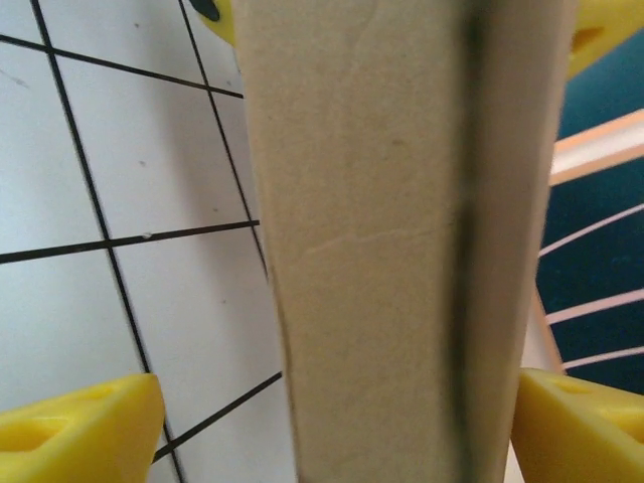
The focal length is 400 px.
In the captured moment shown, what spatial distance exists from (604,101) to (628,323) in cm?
23.1

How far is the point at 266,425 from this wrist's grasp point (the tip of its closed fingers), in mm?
159

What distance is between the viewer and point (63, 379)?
157 millimetres

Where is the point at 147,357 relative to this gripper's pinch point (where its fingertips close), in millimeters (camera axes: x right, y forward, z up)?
(-85, 94, -19)

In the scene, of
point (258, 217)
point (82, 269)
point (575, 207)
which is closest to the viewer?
point (82, 269)

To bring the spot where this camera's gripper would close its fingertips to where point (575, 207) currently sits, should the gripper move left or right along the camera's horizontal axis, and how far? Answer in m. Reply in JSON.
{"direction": "right", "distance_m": 0.270}

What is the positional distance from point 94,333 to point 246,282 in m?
0.10

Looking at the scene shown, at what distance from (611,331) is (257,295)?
0.39 meters

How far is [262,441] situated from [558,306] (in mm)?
375

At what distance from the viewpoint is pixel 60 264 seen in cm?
16.9

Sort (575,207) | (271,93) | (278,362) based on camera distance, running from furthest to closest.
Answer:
(575,207) → (278,362) → (271,93)

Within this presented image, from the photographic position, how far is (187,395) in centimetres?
19.8

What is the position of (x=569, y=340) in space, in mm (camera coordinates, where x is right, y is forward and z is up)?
(279, 444, -107)

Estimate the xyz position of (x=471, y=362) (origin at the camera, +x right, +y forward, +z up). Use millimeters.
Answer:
(26, 67, -20)

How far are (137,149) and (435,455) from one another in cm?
20.9

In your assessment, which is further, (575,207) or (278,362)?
(575,207)

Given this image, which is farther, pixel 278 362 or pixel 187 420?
pixel 278 362

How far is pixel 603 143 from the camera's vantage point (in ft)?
1.32

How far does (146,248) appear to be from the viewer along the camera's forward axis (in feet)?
0.67

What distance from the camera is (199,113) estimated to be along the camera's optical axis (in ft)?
0.86

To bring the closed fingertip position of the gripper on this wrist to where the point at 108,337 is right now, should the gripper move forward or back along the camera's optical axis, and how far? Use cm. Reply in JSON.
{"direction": "forward", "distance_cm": 8.3}

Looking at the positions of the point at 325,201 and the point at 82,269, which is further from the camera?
the point at 82,269

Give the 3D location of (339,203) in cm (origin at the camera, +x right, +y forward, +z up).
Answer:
(0.3, 6.2, 0.7)

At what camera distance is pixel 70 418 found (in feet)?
0.23

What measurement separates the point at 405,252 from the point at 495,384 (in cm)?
3.1

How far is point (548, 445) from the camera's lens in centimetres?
7.4

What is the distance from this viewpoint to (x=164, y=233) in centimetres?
21.5
